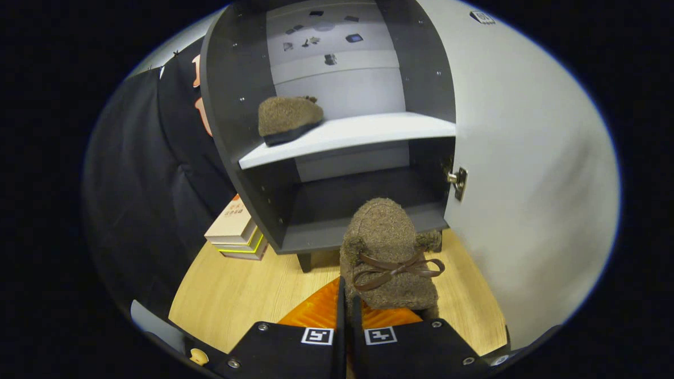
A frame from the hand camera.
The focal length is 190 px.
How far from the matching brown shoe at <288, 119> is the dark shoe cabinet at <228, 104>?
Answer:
It's about 0.103 meters.
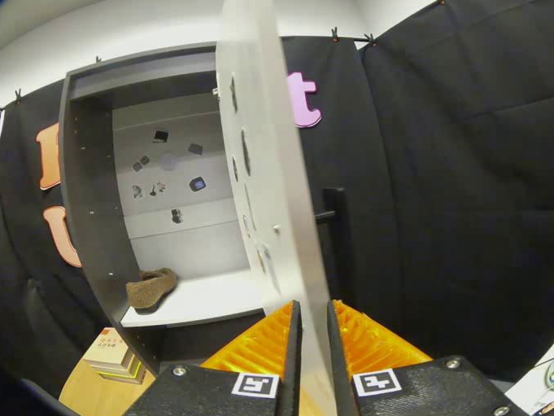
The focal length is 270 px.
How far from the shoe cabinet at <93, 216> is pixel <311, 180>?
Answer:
It's about 0.788 meters.
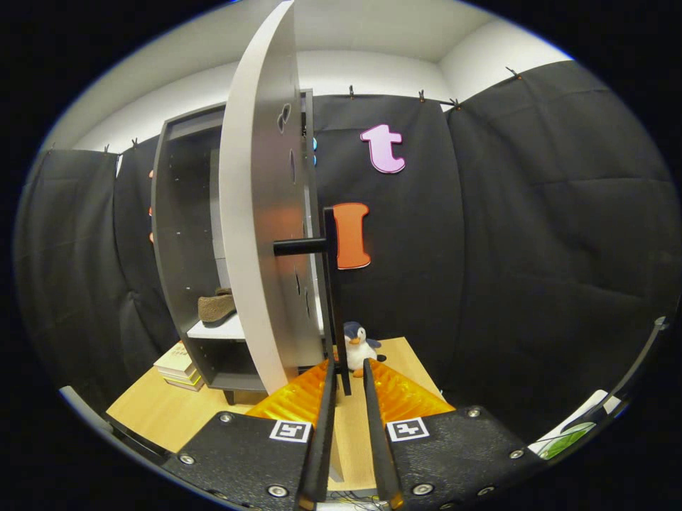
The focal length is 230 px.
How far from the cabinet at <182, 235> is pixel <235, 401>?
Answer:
It's about 0.575 meters.
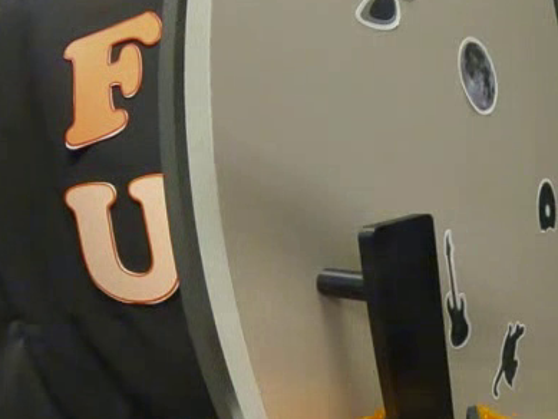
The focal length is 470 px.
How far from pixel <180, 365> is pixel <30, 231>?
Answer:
It's about 0.467 meters.
